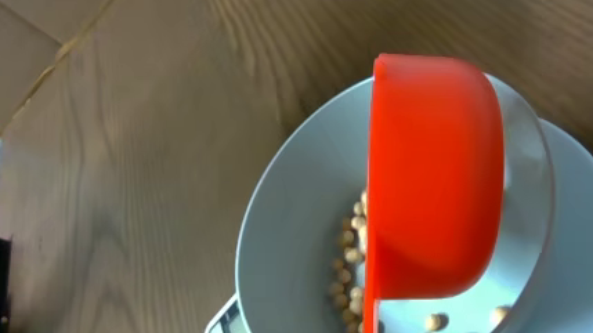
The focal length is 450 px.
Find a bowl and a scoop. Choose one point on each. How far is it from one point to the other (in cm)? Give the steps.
Bowl: at (311, 185), depth ~ 19.5 cm
Scoop: at (437, 119), depth ~ 9.8 cm
Difference in the image plane ~ 3.8 cm
Depth difference = 19.5 - 9.8 = 9.7 cm
Total distance = sqrt(difference in the image plane**2 + depth difference**2) = sqrt(3.8**2 + 9.7**2) = 10.4 cm
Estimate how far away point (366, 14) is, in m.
0.34
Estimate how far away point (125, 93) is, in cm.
54.2
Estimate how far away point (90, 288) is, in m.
0.40
